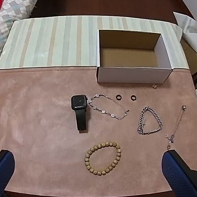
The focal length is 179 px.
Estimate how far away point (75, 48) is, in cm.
49.7
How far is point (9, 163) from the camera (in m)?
0.100
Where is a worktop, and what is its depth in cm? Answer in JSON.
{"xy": [33, 122], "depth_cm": 40.7}
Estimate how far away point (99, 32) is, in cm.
43.8
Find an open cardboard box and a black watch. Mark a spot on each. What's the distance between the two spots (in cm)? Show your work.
Open cardboard box: at (132, 71), depth ≈ 40.3 cm
Black watch: at (79, 111), depth ≈ 37.3 cm
Difference in the image plane ≈ 15.0 cm
Depth difference = 40.3 - 37.3 = 3.0 cm
Distance = √(difference in the image plane² + depth difference²) = √(15.0² + 3.0²) = 15.3 cm
